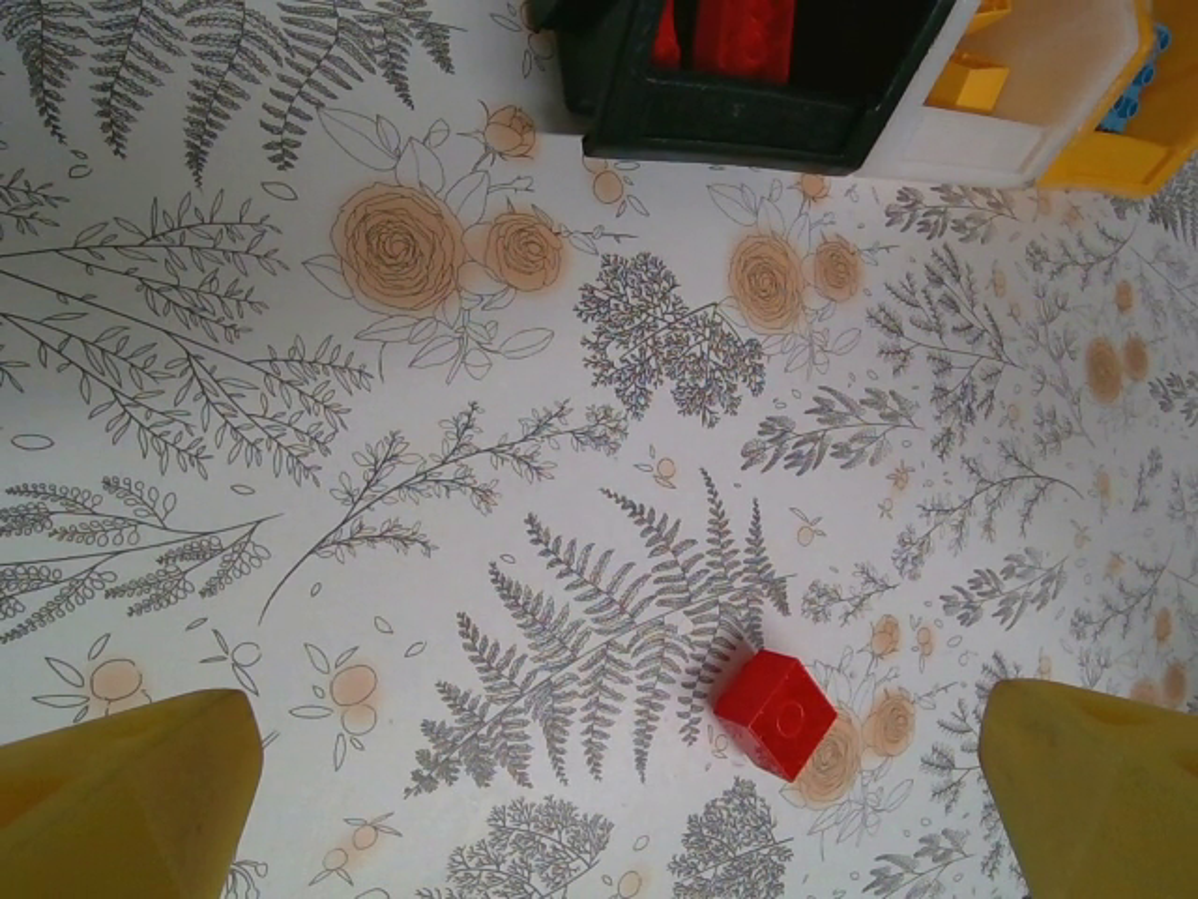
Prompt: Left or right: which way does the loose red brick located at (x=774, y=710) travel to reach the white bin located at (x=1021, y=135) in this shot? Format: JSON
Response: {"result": "right"}

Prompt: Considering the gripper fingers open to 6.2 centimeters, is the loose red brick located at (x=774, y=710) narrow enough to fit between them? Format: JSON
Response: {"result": true}

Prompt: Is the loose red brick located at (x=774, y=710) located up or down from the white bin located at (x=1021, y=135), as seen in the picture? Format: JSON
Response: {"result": "down"}

